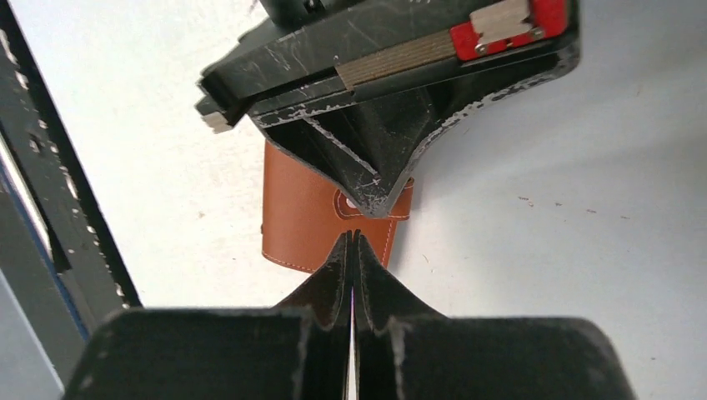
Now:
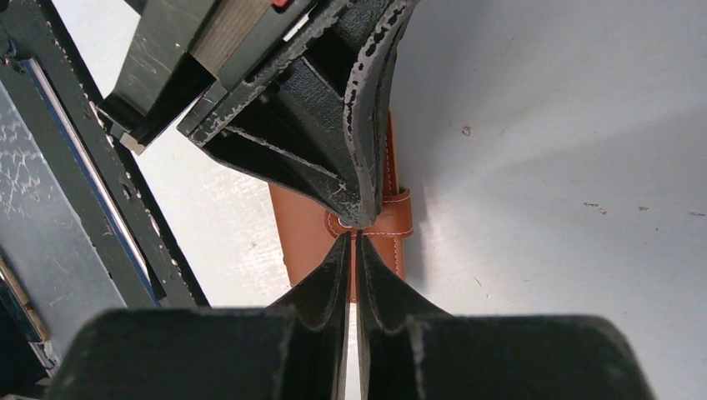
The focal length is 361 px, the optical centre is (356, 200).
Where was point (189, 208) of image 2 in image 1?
[125, 170]
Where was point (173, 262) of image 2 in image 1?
[90, 229]
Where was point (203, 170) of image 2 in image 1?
[153, 131]
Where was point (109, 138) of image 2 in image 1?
[22, 78]
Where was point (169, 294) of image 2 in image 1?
[76, 266]
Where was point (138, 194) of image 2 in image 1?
[54, 148]
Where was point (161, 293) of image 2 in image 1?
[64, 265]
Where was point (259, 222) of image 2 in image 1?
[213, 191]
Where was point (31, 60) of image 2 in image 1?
out of view
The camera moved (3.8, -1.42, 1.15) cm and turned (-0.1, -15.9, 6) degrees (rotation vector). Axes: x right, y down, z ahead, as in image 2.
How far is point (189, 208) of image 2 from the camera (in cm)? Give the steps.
Same point in image 1: (125, 170)
Lens distortion: small
Without the rotation = (125, 170) rotated by (0.1, 15.9, -6) degrees = (246, 190)
Parallax in x = 246 − 189 = 57 px
Pixels from centre = 246 − 356 = -110 px
Depth = (focal length × move right − pixels from centre × move ahead) / parallax = (361 × 3.8 − (-110) × 1.15) / 57 = (1371.8 − (-126.5)) / 57 = 1498.3 / 57 = 26.3 cm
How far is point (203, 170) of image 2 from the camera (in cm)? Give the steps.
Same point in image 1: (153, 131)
Lens distortion: small
Without the rotation = (153, 131) rotated by (0.1, 15.9, -6) degrees = (264, 152)
Parallax in x = 264 − 203 = 61 px
Pixels from centre = 264 − 356 = -92 px
Depth = (focal length × move right − pixels from centre × move ahead) / parallax = (361 × 3.8 − (-92) × 1.15) / 61 = (1371.8 − (-105.8)) / 61 = 1477.6 / 61 = 24.2 cm
